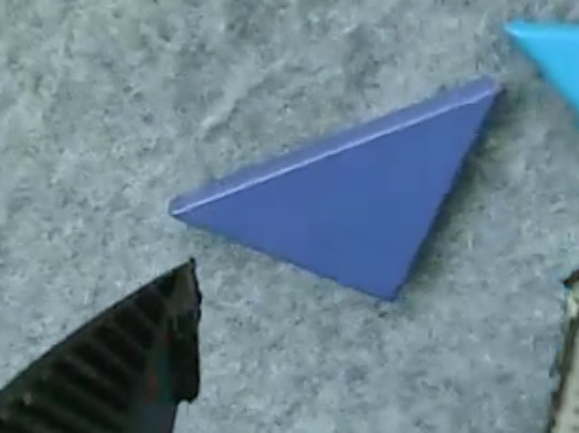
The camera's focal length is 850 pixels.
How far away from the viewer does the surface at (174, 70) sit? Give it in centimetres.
16.4
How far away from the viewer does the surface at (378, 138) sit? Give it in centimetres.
15.4
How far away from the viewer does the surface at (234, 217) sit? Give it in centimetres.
16.2
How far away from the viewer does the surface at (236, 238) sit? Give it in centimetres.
16.4
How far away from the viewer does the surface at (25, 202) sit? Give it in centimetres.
17.9
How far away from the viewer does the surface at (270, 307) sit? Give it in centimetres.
18.0
